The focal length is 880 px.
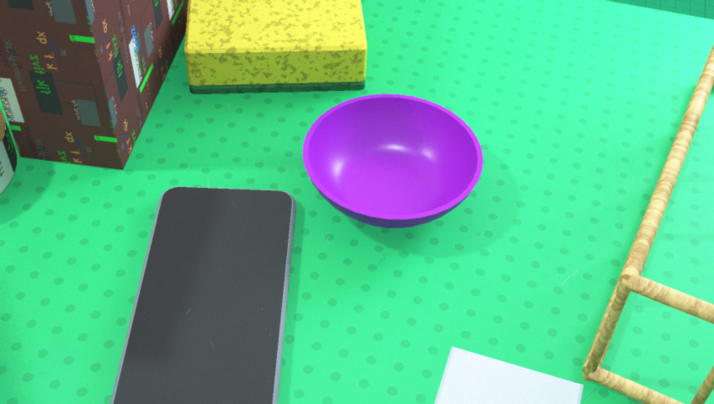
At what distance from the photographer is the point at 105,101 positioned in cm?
46.2

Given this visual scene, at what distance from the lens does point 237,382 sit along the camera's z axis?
39.9 cm

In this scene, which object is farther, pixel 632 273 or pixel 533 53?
pixel 533 53

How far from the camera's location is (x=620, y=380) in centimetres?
40.7

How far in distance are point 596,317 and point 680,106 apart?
0.185 metres

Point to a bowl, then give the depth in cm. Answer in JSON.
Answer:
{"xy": [392, 159], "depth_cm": 50.8}

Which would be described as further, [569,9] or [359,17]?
[569,9]

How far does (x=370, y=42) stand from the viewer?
0.590 metres

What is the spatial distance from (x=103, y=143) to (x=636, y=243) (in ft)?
0.940

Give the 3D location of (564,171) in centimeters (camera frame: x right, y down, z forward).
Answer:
(12.1, -1.8, 51.3)

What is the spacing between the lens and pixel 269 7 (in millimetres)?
555

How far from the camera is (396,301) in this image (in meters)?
0.444

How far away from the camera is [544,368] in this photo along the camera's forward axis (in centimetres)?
42.0

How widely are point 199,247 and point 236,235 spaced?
0.78 inches

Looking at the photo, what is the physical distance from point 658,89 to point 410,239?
8.36 inches

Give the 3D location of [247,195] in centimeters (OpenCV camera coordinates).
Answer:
(-5.9, -0.3, 47.9)

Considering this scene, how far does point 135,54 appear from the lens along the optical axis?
0.496 m

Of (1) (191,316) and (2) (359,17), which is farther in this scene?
(2) (359,17)
